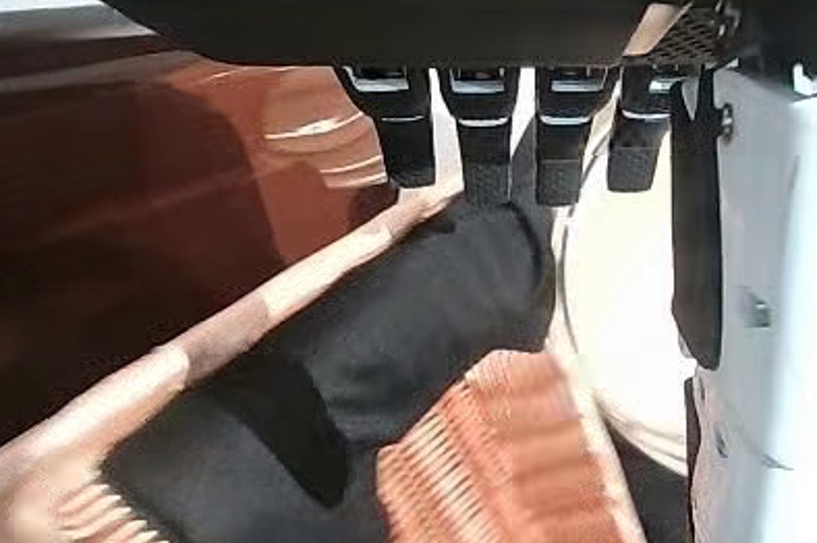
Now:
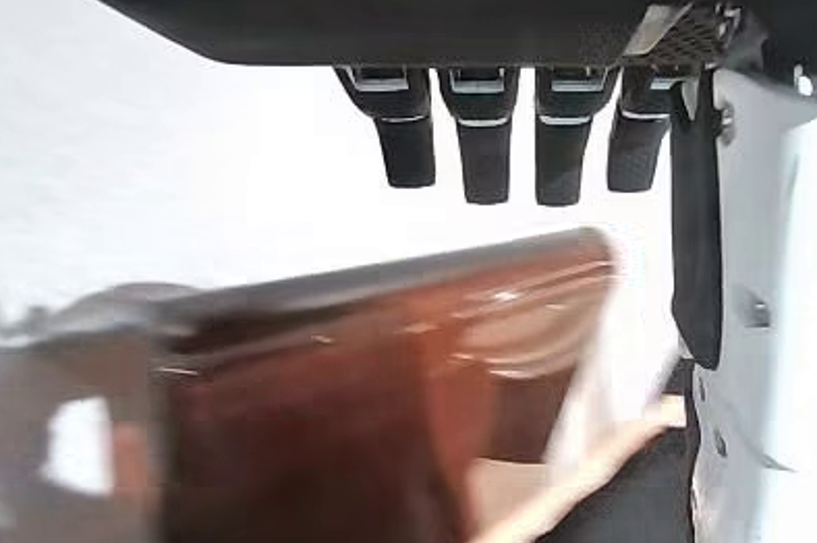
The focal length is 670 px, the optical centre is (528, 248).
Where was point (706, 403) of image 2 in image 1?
on the gripper
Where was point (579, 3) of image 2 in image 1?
on the gripper
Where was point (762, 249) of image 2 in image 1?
on the gripper
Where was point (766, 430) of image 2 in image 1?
on the gripper
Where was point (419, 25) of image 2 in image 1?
on the gripper
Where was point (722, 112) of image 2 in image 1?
on the gripper
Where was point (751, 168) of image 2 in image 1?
on the gripper
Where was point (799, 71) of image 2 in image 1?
on the gripper
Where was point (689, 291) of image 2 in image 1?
on the gripper
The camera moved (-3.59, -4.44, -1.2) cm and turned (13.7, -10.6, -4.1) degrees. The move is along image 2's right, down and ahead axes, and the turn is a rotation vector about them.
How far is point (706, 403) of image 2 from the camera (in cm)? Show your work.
Same point in image 1: it moves with the camera, so can't triangulate
Estimated depth: about 10.6 cm
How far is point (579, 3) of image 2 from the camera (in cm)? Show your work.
Same point in image 1: it moves with the camera, so can't triangulate
Estimated depth: about 6.2 cm
